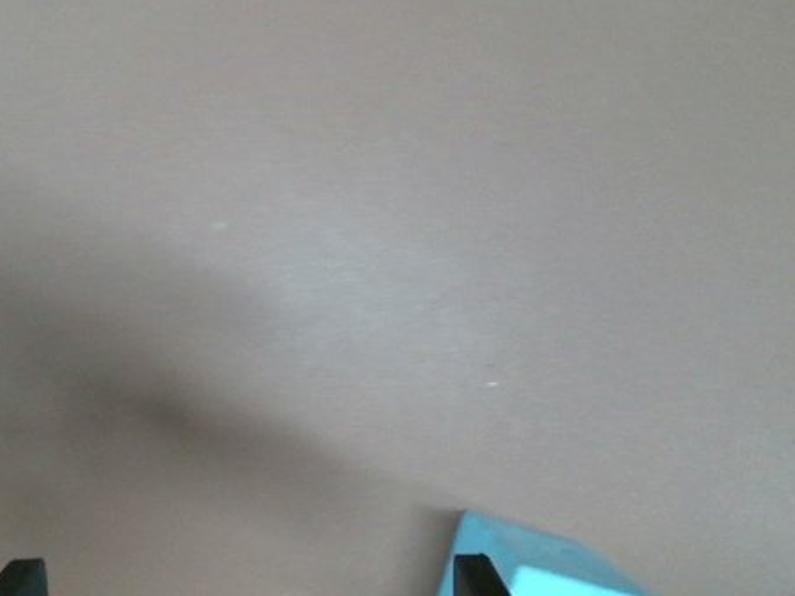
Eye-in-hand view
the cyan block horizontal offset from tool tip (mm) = right 108
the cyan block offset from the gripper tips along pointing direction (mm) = 74
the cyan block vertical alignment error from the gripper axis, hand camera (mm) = down 48
